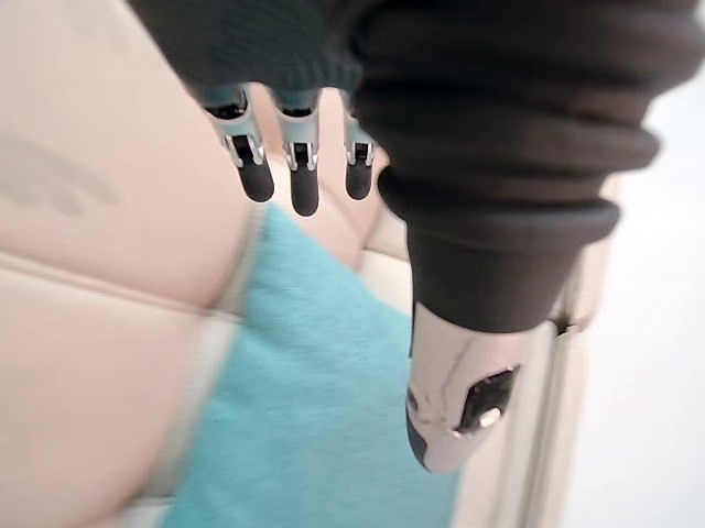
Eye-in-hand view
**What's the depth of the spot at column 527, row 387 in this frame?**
The depth is 594 millimeters.

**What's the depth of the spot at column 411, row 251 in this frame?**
The depth is 80 millimeters.

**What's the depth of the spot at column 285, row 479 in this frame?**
The depth is 285 millimeters.

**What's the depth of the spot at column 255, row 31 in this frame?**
The depth is 61 millimeters.

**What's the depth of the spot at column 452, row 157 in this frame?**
The depth is 58 millimeters.

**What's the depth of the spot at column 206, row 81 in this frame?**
The depth is 78 millimeters.

